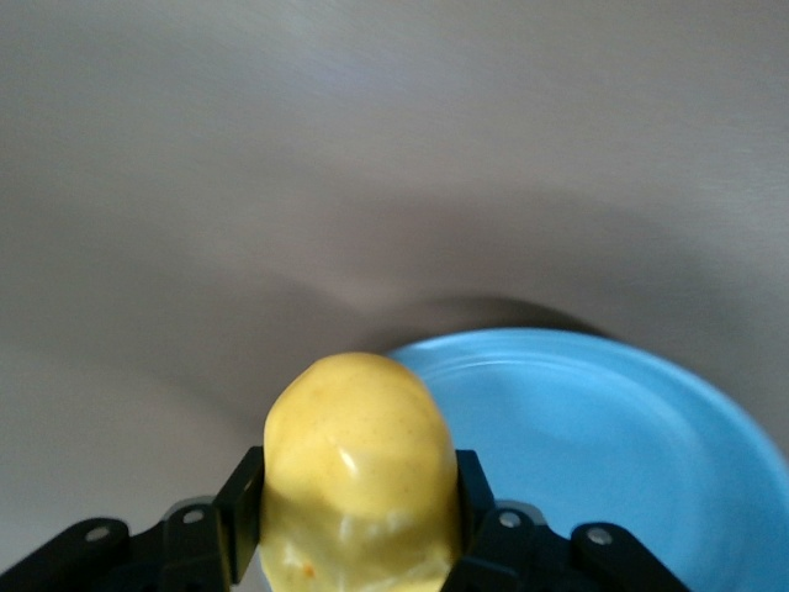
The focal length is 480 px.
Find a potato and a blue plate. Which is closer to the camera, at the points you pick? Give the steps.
Potato: at (358, 463), depth ≈ 11.9 cm
Blue plate: at (593, 421), depth ≈ 17.4 cm
Depths: 11.9 < 17.4
Closer to the camera: potato
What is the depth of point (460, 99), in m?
0.154
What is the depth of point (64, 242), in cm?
18.8
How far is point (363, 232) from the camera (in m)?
0.171
